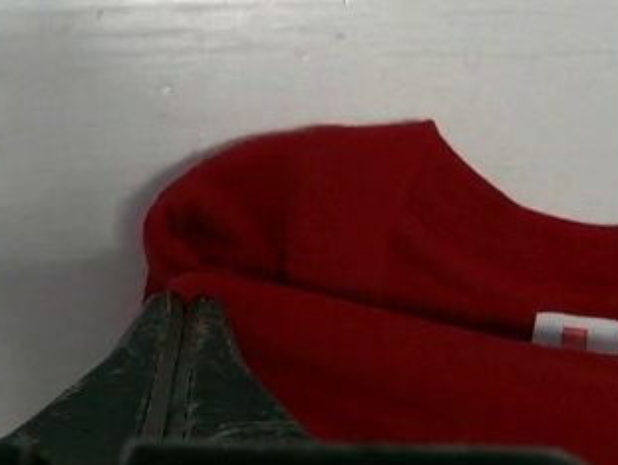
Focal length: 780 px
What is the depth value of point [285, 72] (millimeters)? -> Roughly 179mm.
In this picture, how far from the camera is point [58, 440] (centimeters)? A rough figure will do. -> Roughly 8cm.
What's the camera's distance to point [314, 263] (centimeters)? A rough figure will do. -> Roughly 18cm.
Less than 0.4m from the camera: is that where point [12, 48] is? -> Yep.
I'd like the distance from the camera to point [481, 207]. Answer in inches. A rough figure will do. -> Roughly 8in.
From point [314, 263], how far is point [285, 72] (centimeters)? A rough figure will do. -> Roughly 4cm.
